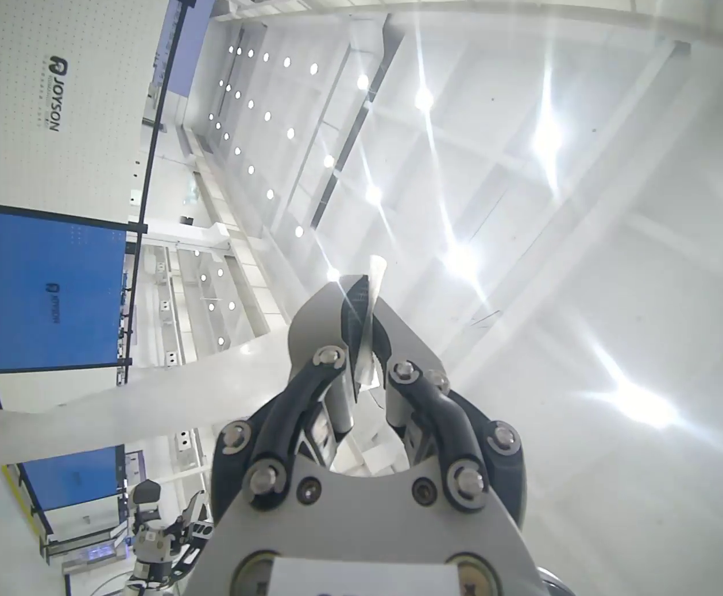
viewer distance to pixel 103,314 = 7.3 ft
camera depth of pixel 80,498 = 11.0 ft
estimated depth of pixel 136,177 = 5.9 ft
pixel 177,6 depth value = 4.5 ft
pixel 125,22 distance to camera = 4.3 ft
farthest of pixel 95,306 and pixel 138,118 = Pixel 95,306
